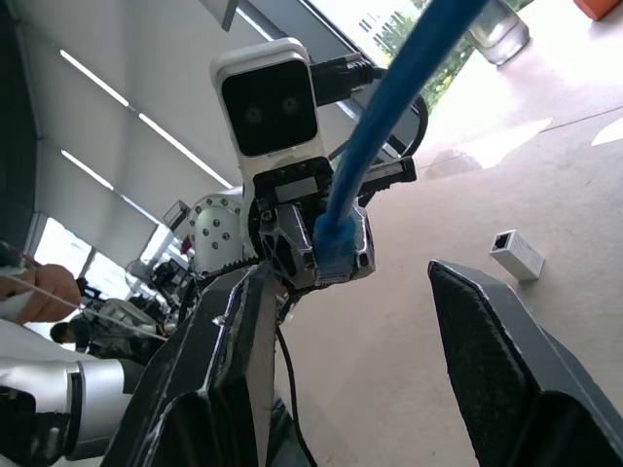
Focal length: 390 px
At which pixel can you see the white coupler, and how far away, in cm?
(x=517, y=256), 27 cm

Give me the depth of the surface at (x=519, y=55). Round it.
59 cm

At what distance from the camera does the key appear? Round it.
not in the image

